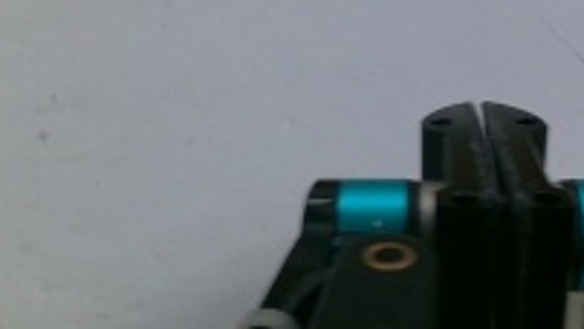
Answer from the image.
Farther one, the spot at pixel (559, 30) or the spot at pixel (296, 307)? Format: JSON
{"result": "spot at pixel (559, 30)"}
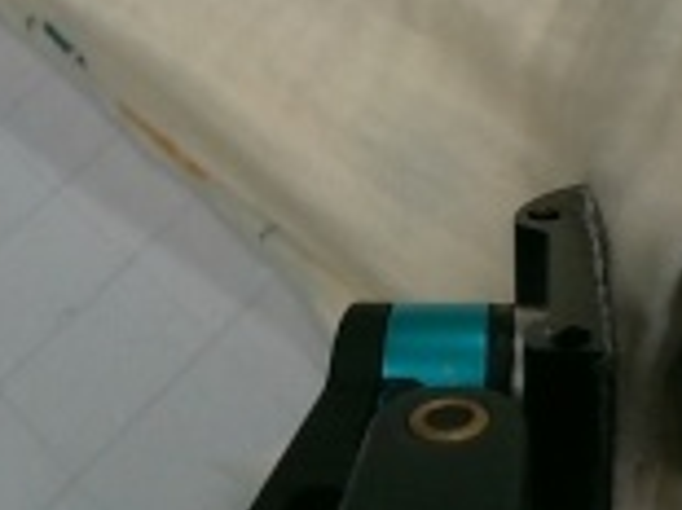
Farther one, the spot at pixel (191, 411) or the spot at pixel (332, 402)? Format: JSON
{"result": "spot at pixel (191, 411)"}
